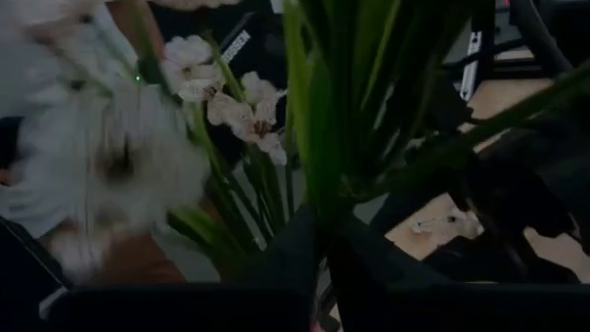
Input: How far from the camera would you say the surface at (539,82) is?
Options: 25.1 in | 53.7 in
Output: 25.1 in
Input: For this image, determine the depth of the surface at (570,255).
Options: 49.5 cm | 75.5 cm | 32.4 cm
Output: 32.4 cm
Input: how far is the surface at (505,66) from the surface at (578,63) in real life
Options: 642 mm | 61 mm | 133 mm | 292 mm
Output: 642 mm
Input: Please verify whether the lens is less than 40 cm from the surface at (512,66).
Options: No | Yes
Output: No
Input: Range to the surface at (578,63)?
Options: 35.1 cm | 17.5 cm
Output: 17.5 cm
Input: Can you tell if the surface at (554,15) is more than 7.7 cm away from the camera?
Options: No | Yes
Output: Yes
